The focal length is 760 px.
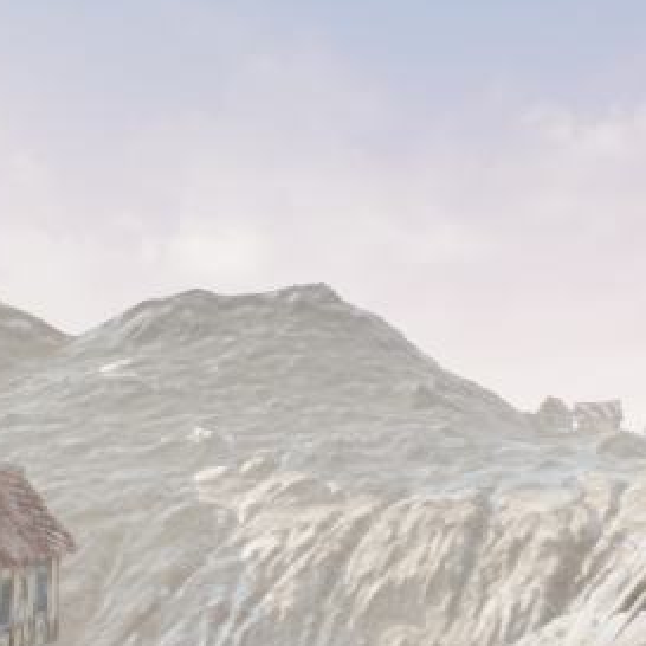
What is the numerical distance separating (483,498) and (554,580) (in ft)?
57.3

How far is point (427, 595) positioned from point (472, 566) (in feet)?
16.6

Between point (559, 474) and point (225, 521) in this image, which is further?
point (559, 474)

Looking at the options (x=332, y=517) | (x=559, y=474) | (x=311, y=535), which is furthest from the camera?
(x=559, y=474)

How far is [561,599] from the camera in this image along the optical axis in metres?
44.5

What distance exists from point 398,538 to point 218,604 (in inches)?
564

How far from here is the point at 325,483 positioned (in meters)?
69.9

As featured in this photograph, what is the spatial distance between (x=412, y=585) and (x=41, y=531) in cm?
2967

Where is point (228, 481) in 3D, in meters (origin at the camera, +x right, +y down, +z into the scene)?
(-9.07, 15.90, 72.32)

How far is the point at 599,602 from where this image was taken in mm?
35304

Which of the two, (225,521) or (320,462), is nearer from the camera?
(225,521)

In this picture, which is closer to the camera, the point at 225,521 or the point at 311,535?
the point at 311,535

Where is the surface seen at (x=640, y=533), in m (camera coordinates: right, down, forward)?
(20.96, 14.22, 48.01)

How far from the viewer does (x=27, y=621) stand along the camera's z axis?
77.9ft

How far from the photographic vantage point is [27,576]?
24026mm

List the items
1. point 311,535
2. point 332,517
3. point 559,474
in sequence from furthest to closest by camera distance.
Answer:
1. point 559,474
2. point 332,517
3. point 311,535

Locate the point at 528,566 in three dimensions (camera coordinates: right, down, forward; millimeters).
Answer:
(13413, 16165, 47334)

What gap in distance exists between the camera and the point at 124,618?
47535 mm

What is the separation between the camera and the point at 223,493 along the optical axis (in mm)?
69008

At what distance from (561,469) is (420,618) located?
35.3 metres

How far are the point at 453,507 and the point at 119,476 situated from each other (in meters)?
32.6

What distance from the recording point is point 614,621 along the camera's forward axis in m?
32.6

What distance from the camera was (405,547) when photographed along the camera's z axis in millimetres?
53429
